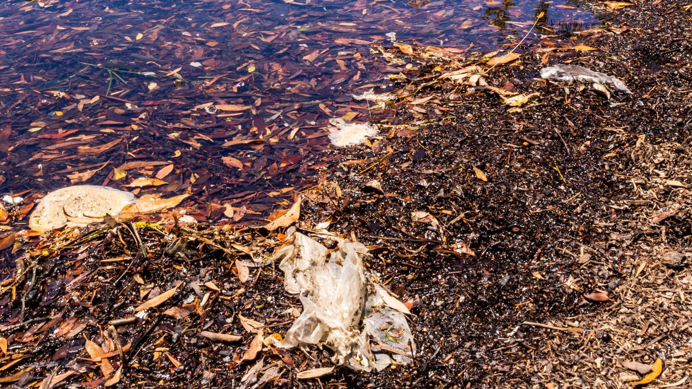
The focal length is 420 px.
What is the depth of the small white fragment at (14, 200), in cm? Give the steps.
Opposite edges: (1, 198), (23, 201)
True size ~ 19.2 cm
Apparent size = sqrt((23 - 1)**2 + (201 - 198)**2) = 22 px
Depth = focal length * true size / apparent size = 420 * 19.2 / 22 = 366.5 cm
